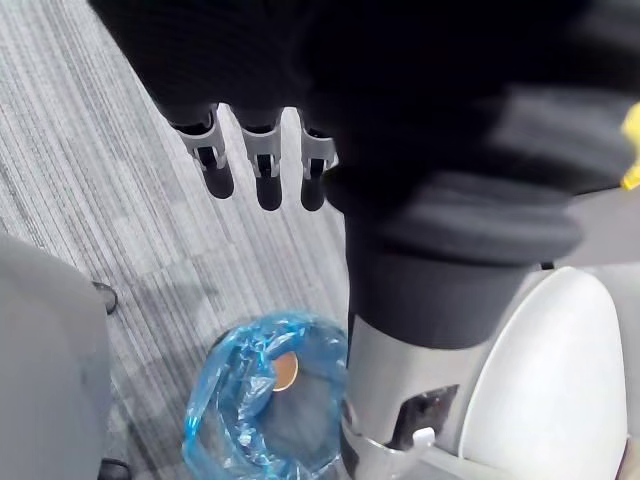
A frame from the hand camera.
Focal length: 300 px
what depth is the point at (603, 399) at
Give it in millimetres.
585 mm
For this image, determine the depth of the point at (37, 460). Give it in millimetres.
166 mm
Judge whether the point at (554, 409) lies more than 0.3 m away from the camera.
yes
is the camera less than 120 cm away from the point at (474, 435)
yes
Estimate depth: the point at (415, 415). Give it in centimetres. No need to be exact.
8 cm
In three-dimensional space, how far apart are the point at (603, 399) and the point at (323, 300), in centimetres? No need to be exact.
59 cm
